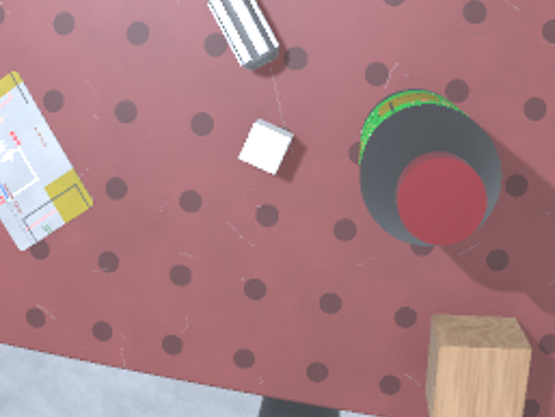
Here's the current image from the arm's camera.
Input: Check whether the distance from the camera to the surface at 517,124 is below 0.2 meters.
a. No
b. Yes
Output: a
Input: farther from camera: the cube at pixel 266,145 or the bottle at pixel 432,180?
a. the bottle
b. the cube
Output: b
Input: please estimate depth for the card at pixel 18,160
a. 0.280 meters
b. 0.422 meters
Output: b
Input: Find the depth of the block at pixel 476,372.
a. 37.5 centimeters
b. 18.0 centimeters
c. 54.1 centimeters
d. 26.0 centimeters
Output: a
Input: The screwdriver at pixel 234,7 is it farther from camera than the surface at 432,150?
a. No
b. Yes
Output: b
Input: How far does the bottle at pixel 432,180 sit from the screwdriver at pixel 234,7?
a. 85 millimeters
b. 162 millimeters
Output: b
